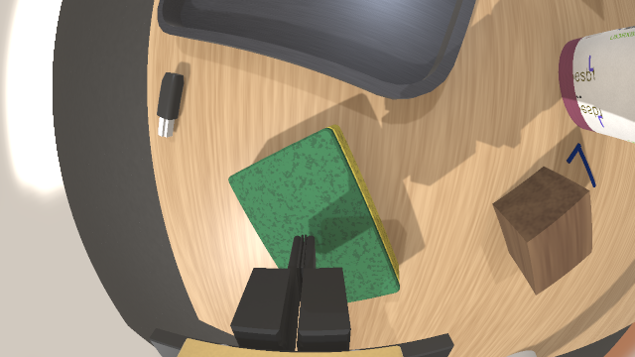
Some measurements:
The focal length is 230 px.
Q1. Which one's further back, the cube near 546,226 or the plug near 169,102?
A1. The plug

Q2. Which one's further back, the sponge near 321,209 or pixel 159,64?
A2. Pixel 159,64

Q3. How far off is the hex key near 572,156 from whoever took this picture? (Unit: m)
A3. Around 0.087 meters

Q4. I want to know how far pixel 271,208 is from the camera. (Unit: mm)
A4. Around 126 millimeters

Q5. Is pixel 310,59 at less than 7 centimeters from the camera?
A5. No

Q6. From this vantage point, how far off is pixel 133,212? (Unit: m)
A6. Around 1.557 meters

